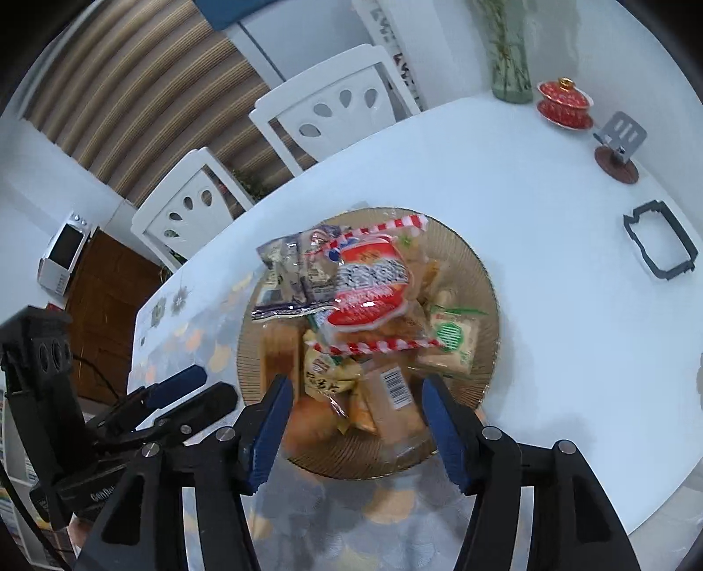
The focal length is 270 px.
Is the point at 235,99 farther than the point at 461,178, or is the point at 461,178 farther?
the point at 235,99

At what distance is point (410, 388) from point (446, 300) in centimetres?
8.3

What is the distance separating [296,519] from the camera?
251 millimetres

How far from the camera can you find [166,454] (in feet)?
0.21

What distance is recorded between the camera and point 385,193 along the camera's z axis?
393 millimetres

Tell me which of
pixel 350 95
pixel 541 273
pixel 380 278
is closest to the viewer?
pixel 380 278

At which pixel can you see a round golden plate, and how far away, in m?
[486, 280], 0.202 m

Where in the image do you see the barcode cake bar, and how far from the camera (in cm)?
(395, 409), 20.9 cm

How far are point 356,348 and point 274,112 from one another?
1.938 feet

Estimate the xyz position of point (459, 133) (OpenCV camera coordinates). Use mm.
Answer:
(192, -322, 387)

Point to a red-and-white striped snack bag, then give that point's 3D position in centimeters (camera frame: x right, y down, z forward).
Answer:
(373, 290), at (1.3, -1.3, 18.3)

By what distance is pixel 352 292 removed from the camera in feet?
0.61

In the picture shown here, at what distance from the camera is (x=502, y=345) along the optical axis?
24.6cm

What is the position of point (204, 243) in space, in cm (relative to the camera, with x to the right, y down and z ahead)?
(-45.8, -20.6, 72.4)

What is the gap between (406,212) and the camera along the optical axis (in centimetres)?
26.2

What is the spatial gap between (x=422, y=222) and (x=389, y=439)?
0.19 m

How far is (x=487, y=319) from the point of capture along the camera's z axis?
0.643ft

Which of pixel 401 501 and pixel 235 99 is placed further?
pixel 235 99

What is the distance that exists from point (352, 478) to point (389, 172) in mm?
433

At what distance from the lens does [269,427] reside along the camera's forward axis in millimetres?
85
